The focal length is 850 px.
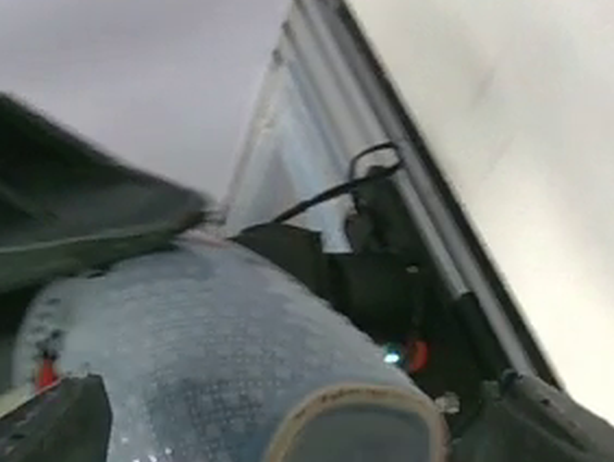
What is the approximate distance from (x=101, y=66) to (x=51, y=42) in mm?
50

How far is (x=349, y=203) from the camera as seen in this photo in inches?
25.49

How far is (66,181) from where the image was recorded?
213 millimetres

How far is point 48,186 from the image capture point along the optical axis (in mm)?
213

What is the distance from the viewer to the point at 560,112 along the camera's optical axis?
0.448 meters

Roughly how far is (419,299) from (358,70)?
0.194 metres

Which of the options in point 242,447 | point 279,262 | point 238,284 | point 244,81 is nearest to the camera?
point 242,447

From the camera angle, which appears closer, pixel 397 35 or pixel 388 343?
pixel 388 343

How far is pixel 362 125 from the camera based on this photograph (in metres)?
0.641

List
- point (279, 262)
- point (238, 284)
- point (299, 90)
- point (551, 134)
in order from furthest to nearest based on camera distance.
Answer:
point (299, 90)
point (279, 262)
point (551, 134)
point (238, 284)

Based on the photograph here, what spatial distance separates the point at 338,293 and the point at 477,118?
13.5 centimetres

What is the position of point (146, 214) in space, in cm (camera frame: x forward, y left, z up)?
(19.4, 3.6, 0.3)

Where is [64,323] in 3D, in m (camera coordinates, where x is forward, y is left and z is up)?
(0.187, 0.054, -0.021)

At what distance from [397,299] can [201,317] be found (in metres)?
0.387

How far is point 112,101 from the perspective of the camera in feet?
2.576

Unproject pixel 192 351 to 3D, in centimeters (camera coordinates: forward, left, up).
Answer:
(16.0, 2.2, -2.3)

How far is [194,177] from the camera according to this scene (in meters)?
0.884

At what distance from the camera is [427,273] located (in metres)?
0.552

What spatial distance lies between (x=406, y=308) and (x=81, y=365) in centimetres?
39.0

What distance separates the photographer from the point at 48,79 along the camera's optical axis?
0.746 meters

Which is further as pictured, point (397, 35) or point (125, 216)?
point (397, 35)

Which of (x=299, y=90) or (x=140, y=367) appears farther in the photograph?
(x=299, y=90)

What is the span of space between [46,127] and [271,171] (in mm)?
584
